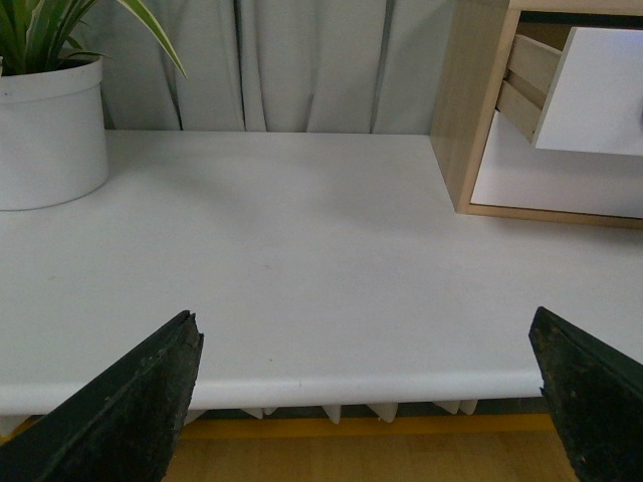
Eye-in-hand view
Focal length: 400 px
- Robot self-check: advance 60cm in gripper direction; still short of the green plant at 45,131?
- No.
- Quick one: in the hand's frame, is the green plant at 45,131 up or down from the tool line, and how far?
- 2.8cm down.
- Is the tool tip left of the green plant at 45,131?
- No.
